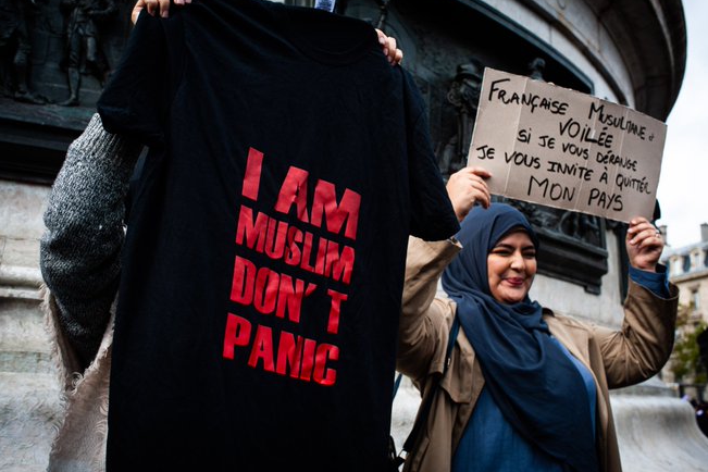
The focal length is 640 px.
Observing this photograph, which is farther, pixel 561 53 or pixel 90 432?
pixel 561 53

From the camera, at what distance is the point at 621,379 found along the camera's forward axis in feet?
7.98

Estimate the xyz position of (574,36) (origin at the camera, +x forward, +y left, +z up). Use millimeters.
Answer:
(6146, -2136, 1932)

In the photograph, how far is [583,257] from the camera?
5.77 metres

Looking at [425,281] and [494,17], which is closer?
[425,281]

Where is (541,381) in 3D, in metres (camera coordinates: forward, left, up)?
(2.06, -0.60, -0.47)

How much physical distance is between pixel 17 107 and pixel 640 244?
2949mm

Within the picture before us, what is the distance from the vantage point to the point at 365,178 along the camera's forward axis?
157 centimetres

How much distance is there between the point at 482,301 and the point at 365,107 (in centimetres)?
92

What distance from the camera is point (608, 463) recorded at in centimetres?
213

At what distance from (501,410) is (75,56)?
2.82 meters

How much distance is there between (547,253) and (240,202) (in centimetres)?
435

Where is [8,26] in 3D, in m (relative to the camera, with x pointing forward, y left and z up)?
(3.18, 1.74, 1.05)

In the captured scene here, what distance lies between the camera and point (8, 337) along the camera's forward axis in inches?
108

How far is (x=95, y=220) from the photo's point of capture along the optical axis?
130 centimetres

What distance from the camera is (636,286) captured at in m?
2.43

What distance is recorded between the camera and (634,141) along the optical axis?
267cm

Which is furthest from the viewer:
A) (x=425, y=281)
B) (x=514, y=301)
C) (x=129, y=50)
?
(x=514, y=301)

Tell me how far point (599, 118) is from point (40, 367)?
2.56 m

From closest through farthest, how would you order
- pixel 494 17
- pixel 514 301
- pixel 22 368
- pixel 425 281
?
1. pixel 425 281
2. pixel 514 301
3. pixel 22 368
4. pixel 494 17

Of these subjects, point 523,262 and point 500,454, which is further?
point 523,262

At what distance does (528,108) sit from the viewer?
2.38 m

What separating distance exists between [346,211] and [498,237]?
93 centimetres
